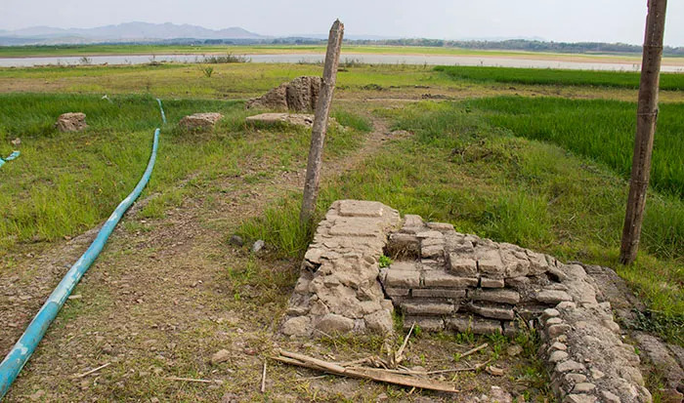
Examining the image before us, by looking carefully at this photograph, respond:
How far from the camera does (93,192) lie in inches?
224

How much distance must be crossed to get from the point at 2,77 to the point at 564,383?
2395cm

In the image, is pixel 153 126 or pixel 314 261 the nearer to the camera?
pixel 314 261

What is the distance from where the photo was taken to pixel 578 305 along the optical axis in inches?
121

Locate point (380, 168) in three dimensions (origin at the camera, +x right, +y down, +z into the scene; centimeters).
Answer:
(53, -45, 661)

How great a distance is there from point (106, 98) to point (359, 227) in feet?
33.4

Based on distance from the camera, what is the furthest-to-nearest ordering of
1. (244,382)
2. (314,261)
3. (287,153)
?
(287,153) > (314,261) > (244,382)

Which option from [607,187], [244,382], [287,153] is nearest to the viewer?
[244,382]

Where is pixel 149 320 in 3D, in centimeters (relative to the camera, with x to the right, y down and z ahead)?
(-121, 75, 304)

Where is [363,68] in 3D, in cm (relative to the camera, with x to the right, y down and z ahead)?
(121, -766, 2784)

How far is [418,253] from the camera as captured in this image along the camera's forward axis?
3.66 m

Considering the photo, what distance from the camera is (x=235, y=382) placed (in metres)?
2.50

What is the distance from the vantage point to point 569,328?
2.77 metres

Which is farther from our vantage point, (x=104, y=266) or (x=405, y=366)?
(x=104, y=266)

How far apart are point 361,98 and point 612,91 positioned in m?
9.87

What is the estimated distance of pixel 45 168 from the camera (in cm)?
672

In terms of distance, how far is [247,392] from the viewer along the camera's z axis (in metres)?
2.44

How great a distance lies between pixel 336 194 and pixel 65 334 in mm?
3066

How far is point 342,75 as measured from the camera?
22.4 meters

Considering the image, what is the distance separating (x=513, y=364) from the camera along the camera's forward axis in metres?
2.78

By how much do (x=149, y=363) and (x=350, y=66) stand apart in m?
27.7

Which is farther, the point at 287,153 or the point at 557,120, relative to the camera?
the point at 557,120

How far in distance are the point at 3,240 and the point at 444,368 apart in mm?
3958
